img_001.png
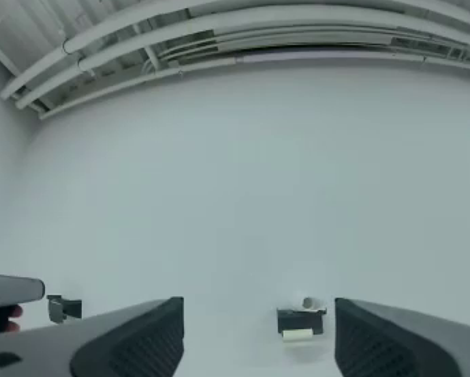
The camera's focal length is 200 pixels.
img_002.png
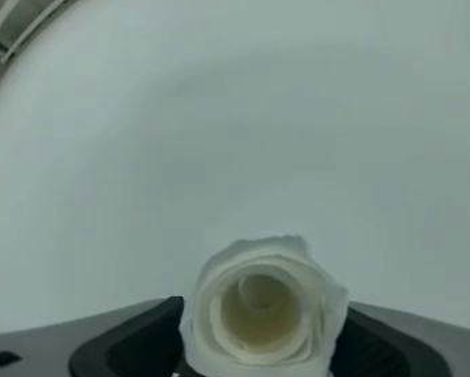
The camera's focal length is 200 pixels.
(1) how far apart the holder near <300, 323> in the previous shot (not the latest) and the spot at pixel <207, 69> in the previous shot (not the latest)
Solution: 155.9 cm
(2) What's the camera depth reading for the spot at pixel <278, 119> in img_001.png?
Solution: 106.0 cm
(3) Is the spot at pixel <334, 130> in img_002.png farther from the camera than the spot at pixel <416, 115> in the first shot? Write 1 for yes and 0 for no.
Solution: 0
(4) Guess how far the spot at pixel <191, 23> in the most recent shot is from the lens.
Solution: 33.9 cm
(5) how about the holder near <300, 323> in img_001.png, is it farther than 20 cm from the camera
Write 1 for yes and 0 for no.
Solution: 1
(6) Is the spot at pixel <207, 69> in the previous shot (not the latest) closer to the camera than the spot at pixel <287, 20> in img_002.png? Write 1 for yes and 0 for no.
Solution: 0
